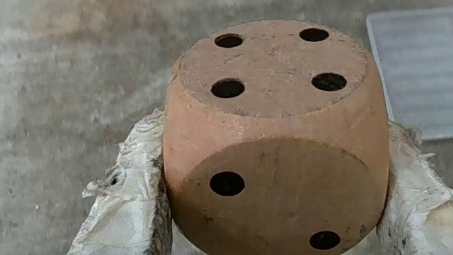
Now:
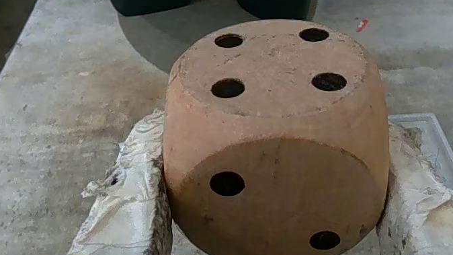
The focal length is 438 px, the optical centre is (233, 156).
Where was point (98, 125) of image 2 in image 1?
[72, 27]
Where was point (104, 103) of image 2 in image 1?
[76, 0]
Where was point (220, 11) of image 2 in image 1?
out of view
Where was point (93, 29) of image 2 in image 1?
out of view
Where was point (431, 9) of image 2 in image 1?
out of view
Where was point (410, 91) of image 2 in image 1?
out of view
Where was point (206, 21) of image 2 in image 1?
out of view
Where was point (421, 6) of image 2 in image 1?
out of view
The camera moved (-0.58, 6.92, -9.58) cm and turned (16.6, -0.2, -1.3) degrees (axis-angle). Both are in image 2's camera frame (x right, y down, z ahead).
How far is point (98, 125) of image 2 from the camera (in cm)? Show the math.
In image 1: (72, 27)
Lens distortion: small
With the camera's turn undone = (72, 27) rotated by (-16.6, 0.2, 1.3) degrees = (82, 154)
Disparity in y = 154 - 125 = 29 px
Pixels from centre = 154 - 156 = -2 px
Depth = (focal length * move down - pixels from centre * move ahead) / disparity = (438 * 6.92 - (-2) * (-9.58)) / 29 = (3030.96 - 19.16) / 29 = 3011.8 / 29 = 103.9 cm
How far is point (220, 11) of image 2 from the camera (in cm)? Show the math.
In image 1: out of view, so can't triangulate
Depth ~ 130.9 cm
